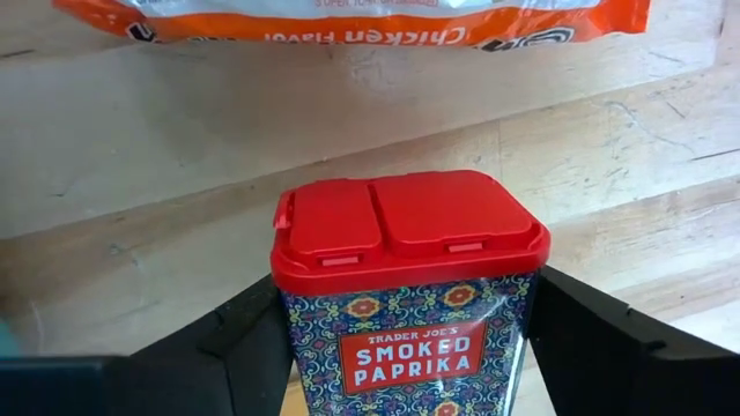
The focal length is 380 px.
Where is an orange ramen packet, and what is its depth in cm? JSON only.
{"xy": [346, 17], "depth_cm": 7.5}
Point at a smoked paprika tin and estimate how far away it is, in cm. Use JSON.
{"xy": [407, 288], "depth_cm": 8.1}
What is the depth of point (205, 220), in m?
0.122
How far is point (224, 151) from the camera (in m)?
0.114
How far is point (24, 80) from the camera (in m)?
0.098
